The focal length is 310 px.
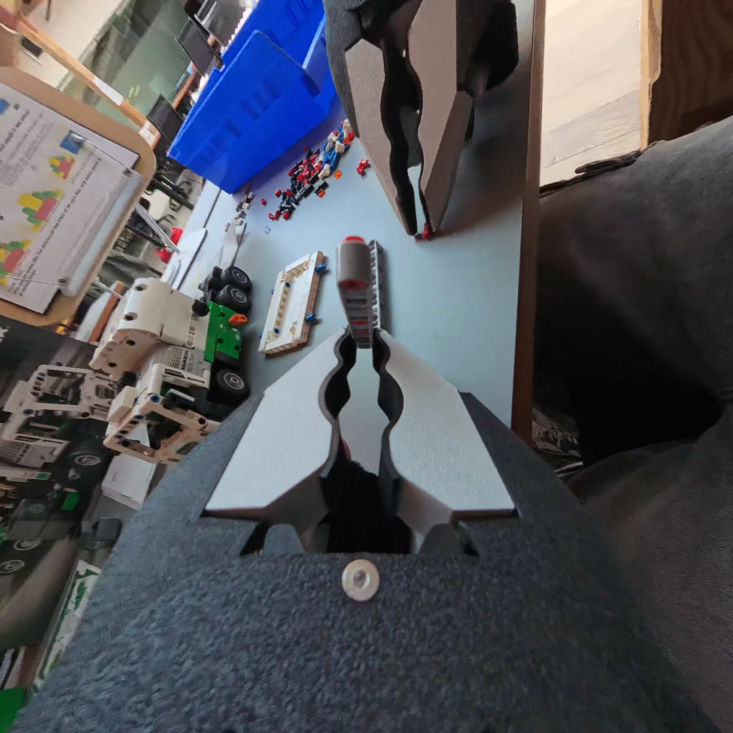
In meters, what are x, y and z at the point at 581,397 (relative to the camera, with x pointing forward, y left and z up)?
(0.376, -0.263, -0.038)

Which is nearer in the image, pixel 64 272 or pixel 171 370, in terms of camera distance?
pixel 171 370

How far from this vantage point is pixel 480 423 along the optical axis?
0.09m

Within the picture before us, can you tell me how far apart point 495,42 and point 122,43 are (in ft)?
24.86

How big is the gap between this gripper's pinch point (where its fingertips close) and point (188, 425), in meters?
0.15

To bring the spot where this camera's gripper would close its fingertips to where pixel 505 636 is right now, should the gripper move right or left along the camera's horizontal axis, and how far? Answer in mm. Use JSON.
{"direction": "right", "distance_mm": 20}

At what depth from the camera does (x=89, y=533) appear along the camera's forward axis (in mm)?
348

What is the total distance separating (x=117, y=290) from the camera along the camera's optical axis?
5.098 ft

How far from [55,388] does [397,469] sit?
1.715 feet

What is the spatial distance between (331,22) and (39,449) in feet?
1.72

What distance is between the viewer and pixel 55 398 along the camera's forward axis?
396 mm

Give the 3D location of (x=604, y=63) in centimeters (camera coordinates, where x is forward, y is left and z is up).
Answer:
(104.1, -80.5, 102.4)

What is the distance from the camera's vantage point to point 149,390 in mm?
200

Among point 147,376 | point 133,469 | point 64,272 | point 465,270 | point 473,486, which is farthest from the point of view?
point 64,272

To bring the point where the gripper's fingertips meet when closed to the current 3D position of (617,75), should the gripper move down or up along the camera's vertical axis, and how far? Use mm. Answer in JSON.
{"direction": "up", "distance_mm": 923}

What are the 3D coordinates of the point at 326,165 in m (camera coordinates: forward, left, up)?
(0.318, 0.041, 0.208)

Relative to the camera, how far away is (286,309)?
0.897ft

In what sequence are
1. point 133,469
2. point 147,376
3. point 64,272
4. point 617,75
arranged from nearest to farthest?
1. point 147,376
2. point 133,469
3. point 64,272
4. point 617,75

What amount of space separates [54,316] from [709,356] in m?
0.74

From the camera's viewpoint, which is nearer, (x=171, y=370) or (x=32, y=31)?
(x=171, y=370)

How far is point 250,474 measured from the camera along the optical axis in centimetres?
7.1

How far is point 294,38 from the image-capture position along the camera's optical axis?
18.60 inches

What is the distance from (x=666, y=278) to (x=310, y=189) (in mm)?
336

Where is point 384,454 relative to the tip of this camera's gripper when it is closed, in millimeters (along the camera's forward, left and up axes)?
(-75, -5, -37)

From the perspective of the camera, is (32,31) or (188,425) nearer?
(188,425)

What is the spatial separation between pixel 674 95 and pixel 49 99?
1087 mm

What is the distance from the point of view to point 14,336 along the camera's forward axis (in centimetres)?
37.6
